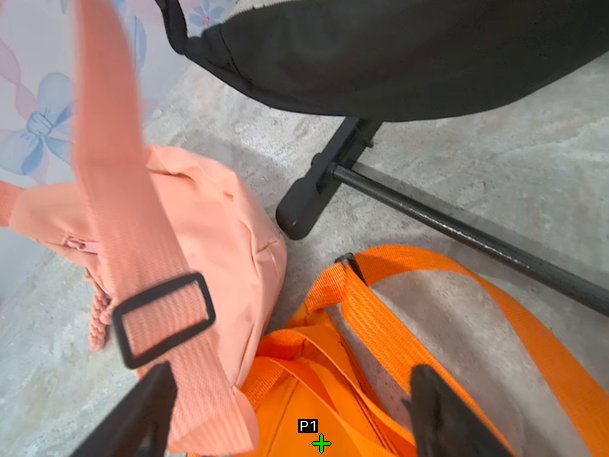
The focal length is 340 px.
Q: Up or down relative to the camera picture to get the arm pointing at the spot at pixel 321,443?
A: down
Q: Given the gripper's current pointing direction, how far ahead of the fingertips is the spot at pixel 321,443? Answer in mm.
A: 61 mm
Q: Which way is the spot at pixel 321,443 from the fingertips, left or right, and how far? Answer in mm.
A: 14 mm right
